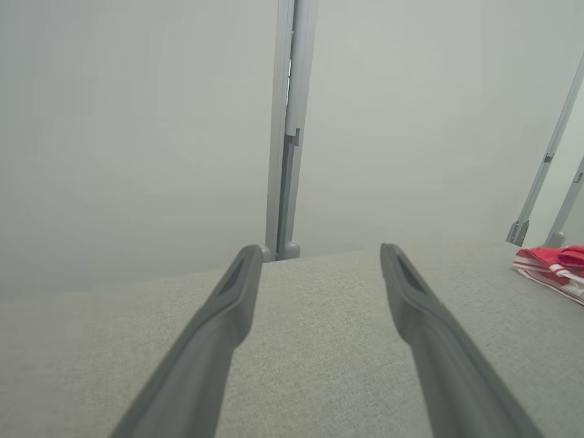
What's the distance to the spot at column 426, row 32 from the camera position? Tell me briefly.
Depth: 0.636 meters.
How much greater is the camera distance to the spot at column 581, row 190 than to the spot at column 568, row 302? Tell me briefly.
Estimated 0.625 meters.
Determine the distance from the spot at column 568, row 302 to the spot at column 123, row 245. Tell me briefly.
roughly 0.694 meters
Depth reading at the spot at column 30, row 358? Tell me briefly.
The depth is 0.218 meters.
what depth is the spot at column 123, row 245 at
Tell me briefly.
0.566 meters, roughly.
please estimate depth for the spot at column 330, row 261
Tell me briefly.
The spot at column 330, row 261 sits about 0.386 meters away.
